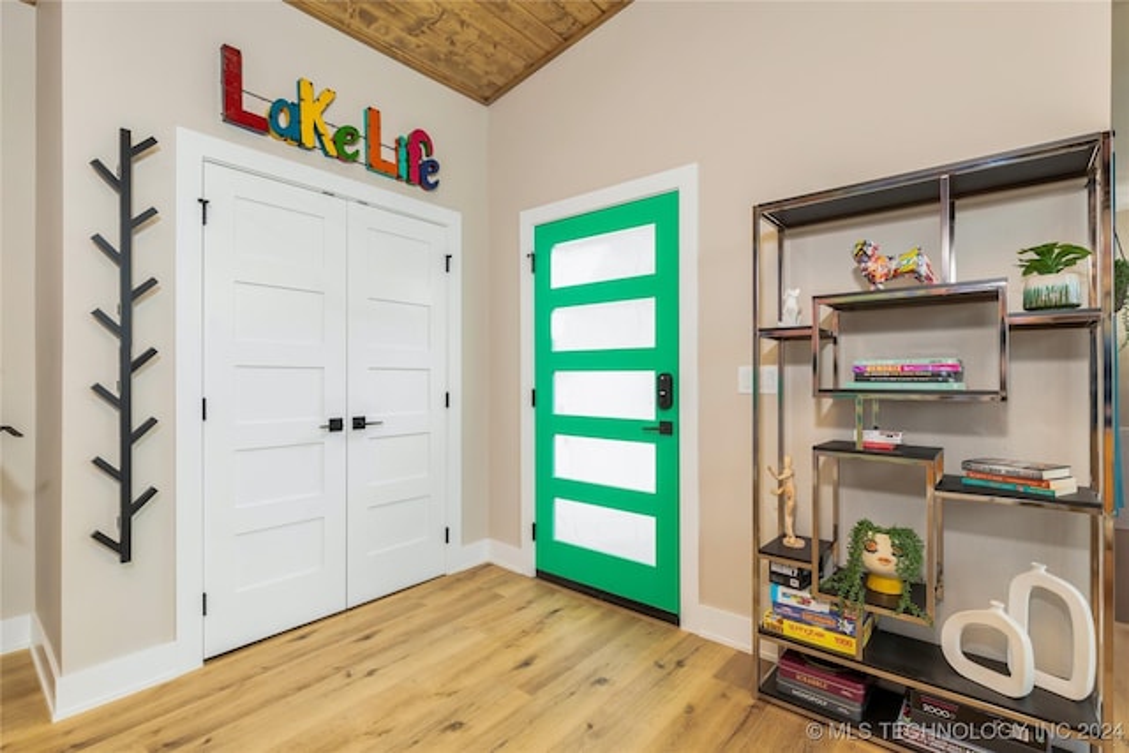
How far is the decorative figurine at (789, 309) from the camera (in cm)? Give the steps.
Endpoints: (792, 288), (789, 325)
Real size ≈ 14.7 cm
Apparent size = sqrt((792 - 789)^2 + (325 - 288)^2) = 37 px
Focal length ≈ 530 px
Distance = focal length * real size / apparent size = 530 * 14.7 / 37 = 210.6 cm
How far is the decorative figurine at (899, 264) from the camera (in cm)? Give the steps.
Endpoints: (855, 265), (929, 258)
Real size ≈ 25.6 cm
Apparent size = sqrt((929 - 855)^2 + (265 - 258)^2) = 74 px
Distance = focal length * real size / apparent size = 530 * 25.6 / 74 = 183.4 cm
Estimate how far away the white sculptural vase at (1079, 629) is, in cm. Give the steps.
Endpoints: (1032, 563), (1082, 699)
Real size ≈ 41.9 cm
Apparent size = sqrt((1082 - 1032)^2 + (699 - 563)^2) = 145 px
Distance = focal length * real size / apparent size = 530 * 41.9 / 145 = 153.2 cm
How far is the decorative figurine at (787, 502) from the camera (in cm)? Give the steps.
Endpoints: (785, 456), (802, 548)
Real size ≈ 37.6 cm
Apparent size = sqrt((802 - 785)^2 + (548 - 456)^2) = 94 px
Distance = focal length * real size / apparent size = 530 * 37.6 / 94 = 212.0 cm
